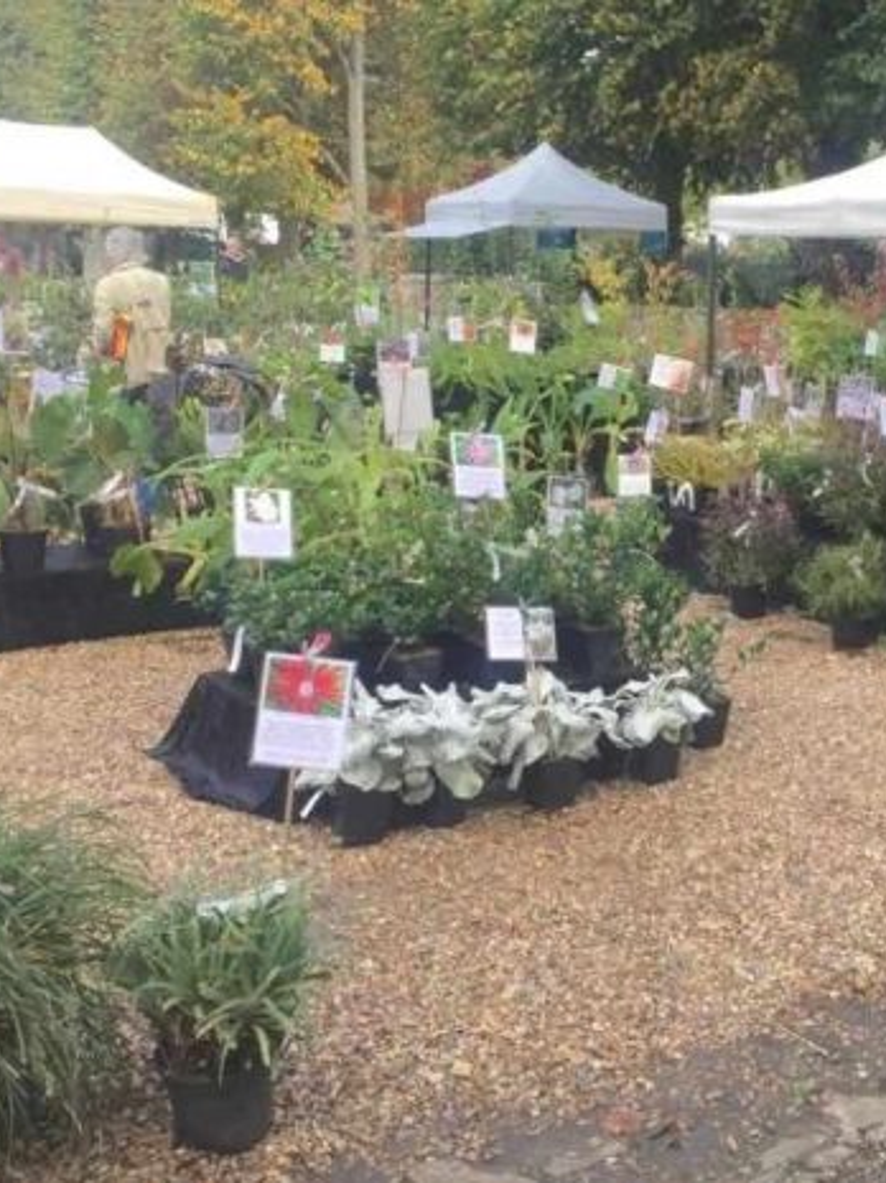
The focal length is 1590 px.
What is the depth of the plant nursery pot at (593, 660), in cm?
479.3
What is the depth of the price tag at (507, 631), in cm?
431.2
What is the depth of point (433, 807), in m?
4.273
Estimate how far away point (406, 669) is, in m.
4.520
